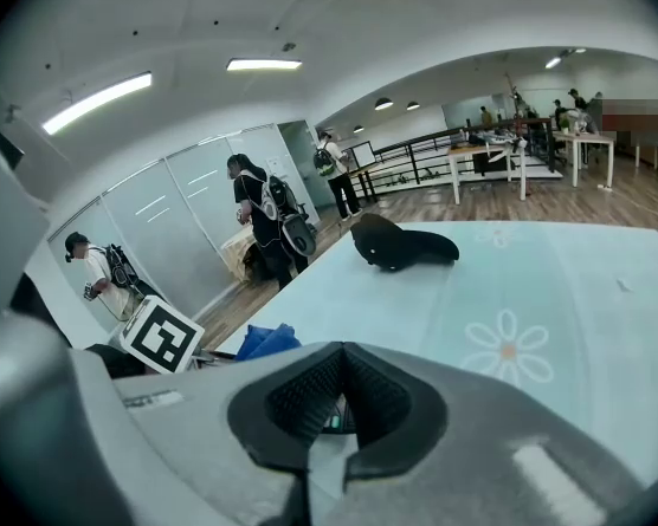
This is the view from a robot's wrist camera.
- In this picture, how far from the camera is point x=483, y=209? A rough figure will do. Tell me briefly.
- Point x=483, y=209 sits about 165 cm away.
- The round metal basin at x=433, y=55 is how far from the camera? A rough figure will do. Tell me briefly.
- I don't see any round metal basin in this image.
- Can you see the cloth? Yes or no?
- Yes
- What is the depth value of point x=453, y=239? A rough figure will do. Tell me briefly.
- 44 cm from the camera.
